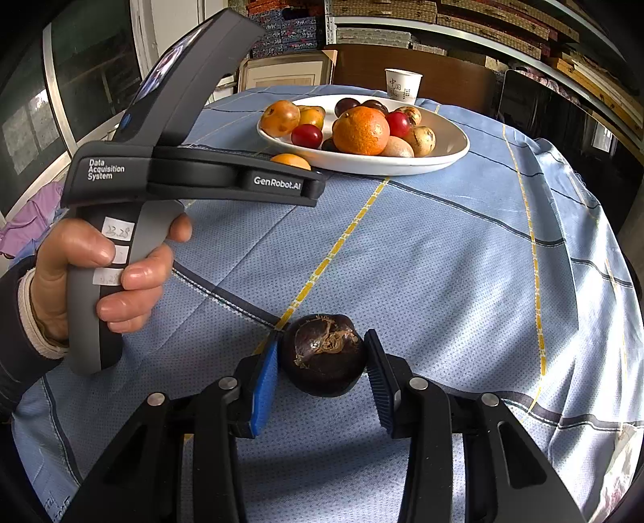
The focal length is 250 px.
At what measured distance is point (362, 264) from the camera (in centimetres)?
16.2

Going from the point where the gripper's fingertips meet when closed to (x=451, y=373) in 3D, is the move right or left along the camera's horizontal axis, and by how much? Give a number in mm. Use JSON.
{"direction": "right", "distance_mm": 68}

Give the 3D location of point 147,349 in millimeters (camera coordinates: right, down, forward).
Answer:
(-111, 47, 122)

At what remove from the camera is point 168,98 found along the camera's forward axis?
0.066 meters

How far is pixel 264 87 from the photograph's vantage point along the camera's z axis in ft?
1.867

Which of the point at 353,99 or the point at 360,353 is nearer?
the point at 360,353

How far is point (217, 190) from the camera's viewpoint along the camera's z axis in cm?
9.4

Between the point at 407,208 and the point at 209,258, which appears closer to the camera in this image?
the point at 209,258

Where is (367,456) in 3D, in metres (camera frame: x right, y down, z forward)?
(0.020, 0.083, 0.090)

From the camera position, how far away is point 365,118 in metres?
0.164

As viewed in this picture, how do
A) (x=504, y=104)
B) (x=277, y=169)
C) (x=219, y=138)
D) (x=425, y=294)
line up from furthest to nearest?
(x=504, y=104), (x=219, y=138), (x=425, y=294), (x=277, y=169)

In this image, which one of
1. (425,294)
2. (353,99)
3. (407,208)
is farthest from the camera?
(353,99)

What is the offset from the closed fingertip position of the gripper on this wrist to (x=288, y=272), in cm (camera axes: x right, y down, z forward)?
(-2.4, -3.8, 3.0)

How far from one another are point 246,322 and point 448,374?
0.117m

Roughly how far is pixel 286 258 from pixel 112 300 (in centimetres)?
11.4

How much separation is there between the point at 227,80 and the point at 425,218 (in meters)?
1.717

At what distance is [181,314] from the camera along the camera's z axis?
0.141m

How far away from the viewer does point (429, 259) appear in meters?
0.163

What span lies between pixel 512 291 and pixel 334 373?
0.468ft

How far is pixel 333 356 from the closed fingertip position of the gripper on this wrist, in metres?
0.028

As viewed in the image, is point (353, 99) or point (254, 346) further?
point (353, 99)

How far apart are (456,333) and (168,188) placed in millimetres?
162

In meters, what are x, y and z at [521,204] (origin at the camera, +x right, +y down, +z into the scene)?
(0.223, -0.079, 0.206)

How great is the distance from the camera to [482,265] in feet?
0.515

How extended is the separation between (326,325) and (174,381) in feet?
0.303

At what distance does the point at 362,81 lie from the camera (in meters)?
1.004

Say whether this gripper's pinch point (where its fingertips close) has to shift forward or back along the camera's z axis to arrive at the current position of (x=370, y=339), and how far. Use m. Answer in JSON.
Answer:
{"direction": "back", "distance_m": 0.022}
